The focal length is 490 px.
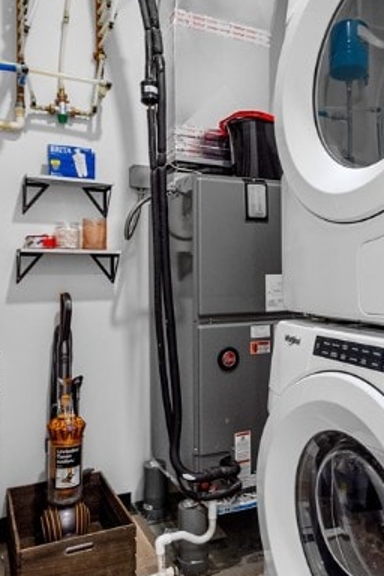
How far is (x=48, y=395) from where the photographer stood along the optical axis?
2.10 metres

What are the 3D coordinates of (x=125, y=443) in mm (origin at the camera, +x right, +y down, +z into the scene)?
(-291, 695, 2220)

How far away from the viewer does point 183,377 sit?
1.84m

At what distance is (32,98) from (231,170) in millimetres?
868

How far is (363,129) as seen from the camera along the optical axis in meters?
1.02

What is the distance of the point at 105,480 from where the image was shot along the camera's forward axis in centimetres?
197

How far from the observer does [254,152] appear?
6.26 feet

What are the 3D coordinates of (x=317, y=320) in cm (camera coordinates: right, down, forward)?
(31, 8, 117)

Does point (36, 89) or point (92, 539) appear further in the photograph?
point (36, 89)

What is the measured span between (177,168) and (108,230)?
43 centimetres

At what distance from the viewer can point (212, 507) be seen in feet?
5.73

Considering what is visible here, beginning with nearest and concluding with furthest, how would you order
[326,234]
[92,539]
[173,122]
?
[326,234] → [92,539] → [173,122]

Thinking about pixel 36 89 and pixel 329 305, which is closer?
pixel 329 305

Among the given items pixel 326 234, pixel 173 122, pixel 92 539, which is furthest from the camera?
pixel 173 122

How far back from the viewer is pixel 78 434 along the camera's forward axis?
1795 mm

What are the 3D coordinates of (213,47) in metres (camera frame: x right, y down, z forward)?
(0.10, -1.02, 2.08)

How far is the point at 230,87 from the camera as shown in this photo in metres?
2.12

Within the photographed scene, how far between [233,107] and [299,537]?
171cm

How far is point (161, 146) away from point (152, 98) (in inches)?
7.1

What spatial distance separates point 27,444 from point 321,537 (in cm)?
140

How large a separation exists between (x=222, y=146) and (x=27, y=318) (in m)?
1.08

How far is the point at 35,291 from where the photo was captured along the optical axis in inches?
82.3
